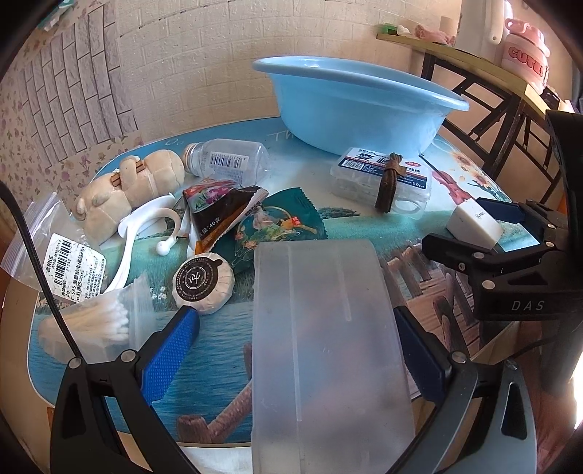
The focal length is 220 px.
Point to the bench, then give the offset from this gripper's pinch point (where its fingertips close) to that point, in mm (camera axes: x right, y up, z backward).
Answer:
(219, 412), offset (-36, -47, 49)

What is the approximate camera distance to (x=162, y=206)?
0.157 meters

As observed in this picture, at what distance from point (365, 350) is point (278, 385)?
0.036 m

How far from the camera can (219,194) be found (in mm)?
137

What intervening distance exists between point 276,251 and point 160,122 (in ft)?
2.735

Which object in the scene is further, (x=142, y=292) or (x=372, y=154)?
(x=372, y=154)

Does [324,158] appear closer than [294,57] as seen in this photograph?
Yes

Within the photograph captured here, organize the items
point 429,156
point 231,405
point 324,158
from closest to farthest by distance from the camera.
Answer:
point 231,405, point 324,158, point 429,156

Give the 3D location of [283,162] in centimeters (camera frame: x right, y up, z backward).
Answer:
(-1.0, 8.1, -21.2)

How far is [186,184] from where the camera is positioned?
0.187m

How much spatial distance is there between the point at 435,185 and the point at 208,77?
0.735m

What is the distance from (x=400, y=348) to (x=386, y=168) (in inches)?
4.86

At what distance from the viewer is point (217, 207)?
137mm

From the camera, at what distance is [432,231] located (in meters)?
0.156

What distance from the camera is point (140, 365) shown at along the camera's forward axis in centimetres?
5.7

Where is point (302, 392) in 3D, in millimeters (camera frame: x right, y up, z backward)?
(3, -54, -68)

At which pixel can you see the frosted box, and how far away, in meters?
[328,346], 0.080 meters

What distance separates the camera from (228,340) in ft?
0.349

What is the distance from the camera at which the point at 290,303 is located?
0.092 m
